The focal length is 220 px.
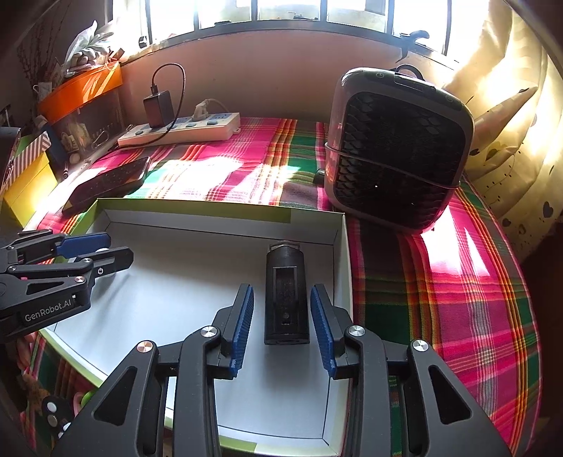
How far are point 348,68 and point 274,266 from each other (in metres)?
0.419

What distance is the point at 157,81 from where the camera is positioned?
37.2 centimetres

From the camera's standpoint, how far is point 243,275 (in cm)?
15.2

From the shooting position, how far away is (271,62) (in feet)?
1.101

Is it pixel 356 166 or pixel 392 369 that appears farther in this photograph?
pixel 356 166

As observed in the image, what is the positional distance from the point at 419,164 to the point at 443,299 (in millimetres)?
110

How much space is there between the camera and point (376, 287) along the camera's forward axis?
0.485ft

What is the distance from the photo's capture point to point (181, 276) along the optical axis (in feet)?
0.496

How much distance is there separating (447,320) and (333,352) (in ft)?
0.419

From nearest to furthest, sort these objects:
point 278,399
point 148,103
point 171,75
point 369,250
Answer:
point 278,399
point 369,250
point 148,103
point 171,75

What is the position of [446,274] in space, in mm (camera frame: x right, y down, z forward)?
(151, 35, 151)

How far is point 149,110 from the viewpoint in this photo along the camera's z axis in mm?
293

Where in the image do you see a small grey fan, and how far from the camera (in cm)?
(398,151), 12.9 cm

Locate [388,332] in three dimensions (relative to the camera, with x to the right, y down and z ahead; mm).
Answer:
(75, 66, 124)

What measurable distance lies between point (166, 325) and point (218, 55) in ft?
1.634

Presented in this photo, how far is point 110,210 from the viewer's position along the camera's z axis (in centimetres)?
17.7

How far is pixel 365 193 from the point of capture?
0.163 meters

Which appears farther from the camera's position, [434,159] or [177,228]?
[177,228]
